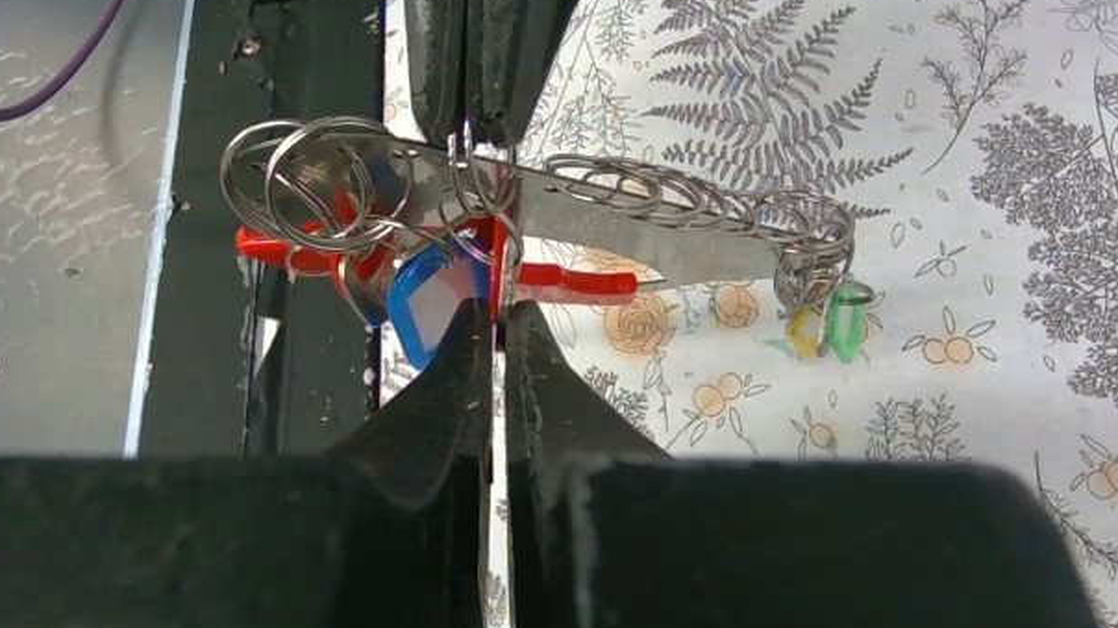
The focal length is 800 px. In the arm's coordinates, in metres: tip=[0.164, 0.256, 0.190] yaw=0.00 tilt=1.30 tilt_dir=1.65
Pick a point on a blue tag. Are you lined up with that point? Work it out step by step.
Blue tag: pixel (441, 278)
Where the gripper would land if it went straight down: (501, 316)
Error right in the image: about -0.005 m
Error up in the image: about 0.003 m
Image right, in the arm's axes = (cos(yaw), sin(yaw)) = (cos(0.00), sin(0.00)) = (1.000, 0.000)
Image up, in the arm's axes = (-sin(yaw), cos(yaw)) = (0.000, 1.000)
Move = error right * image right + error up * image up = -0.005 * (1.000, 0.000) + 0.003 * (0.000, 1.000) = (-0.005, 0.003) m
Goal = tip + move = (0.164, 0.256) + (-0.005, 0.003) = (0.159, 0.259) m
Distance to move = sqrt((-0.005)^2 + 0.003^2) = 0.006 m
Lined up (within 0.02 m)? 0.006 < 0.02, so yes
